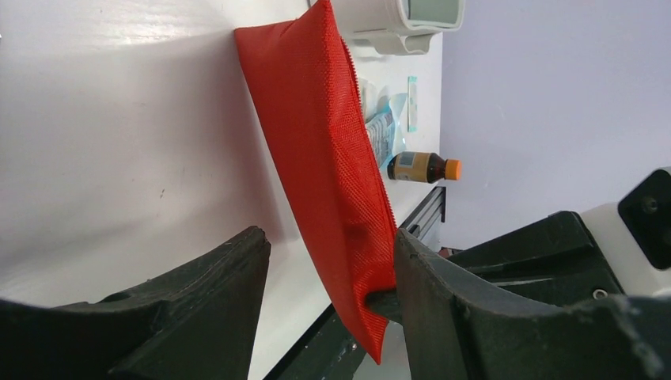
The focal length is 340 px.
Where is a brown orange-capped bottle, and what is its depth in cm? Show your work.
Position in the image: (418, 166)
Opposite edges: (423, 181), (425, 153)
Size in pixels = sqrt((425 - 423)^2 + (181 - 153)^2) = 28 px
True size ≈ 4.0 cm
Distance from the camera = focal length * true size / size in pixels = 340 * 4.0 / 28 = 48.6 cm
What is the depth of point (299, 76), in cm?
16.3
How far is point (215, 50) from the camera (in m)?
0.220
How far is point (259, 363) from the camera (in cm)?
29.8
